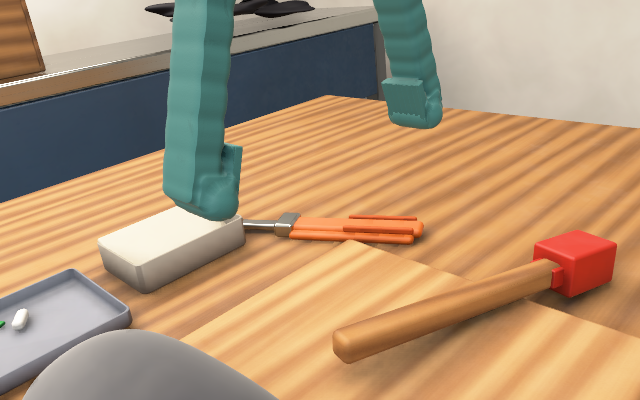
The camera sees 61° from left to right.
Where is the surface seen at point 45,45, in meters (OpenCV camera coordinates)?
(-1.079, -0.607, 2.144)

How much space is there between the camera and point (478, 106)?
247.6cm

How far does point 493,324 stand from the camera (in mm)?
529

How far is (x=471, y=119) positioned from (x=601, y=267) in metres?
0.714

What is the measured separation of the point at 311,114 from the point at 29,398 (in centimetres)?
109.6

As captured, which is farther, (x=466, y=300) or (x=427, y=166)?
(x=427, y=166)

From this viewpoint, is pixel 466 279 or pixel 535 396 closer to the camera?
pixel 535 396

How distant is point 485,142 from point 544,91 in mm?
1326

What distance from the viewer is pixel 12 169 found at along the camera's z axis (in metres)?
1.388

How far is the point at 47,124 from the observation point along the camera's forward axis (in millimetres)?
1425

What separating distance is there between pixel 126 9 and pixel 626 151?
207.5 cm

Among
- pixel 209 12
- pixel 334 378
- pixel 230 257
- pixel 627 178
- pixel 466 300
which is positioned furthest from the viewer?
pixel 627 178

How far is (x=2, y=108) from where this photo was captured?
1.348 m

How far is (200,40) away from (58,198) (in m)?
0.897

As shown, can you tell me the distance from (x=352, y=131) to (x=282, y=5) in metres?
0.852

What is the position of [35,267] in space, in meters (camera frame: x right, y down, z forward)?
(-0.418, 0.099, 0.801)

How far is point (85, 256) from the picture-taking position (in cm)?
81.7

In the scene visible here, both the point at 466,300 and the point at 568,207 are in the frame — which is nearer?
the point at 466,300

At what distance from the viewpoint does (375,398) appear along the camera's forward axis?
457mm

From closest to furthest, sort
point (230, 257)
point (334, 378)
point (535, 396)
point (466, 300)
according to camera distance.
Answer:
point (535, 396), point (334, 378), point (466, 300), point (230, 257)

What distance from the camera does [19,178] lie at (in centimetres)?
140.4

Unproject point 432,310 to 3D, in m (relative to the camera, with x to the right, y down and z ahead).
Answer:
(0.102, 0.101, 0.497)

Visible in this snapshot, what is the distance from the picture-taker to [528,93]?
229.0 cm
